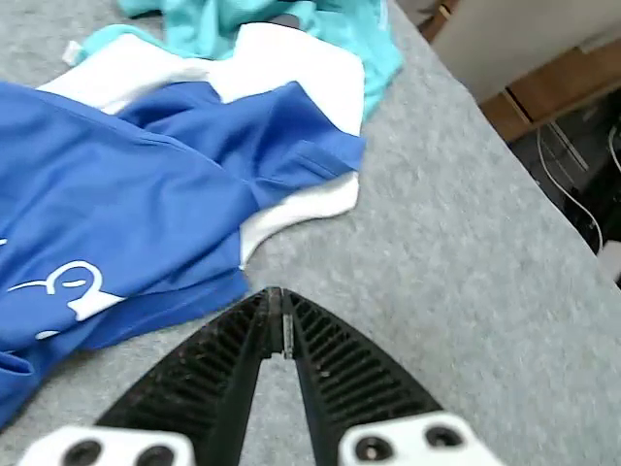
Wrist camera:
Looking through the camera, point <108, 201> is about 11 inches away.
Looking through the camera, the teal shirt located at <335, 29> is about 15 inches away.
Looking through the camera, point <17, 334> is about 10 inches away.
Looking through the camera, point <148, 63> is about 13 inches away.
Looking through the camera, point <397, 335> is about 14 inches away.
Looking through the camera, point <86, 169> is about 11 inches away.
The 3D distance between point <402, 431> and the teal shirt located at <335, 29> comes to 15 inches.
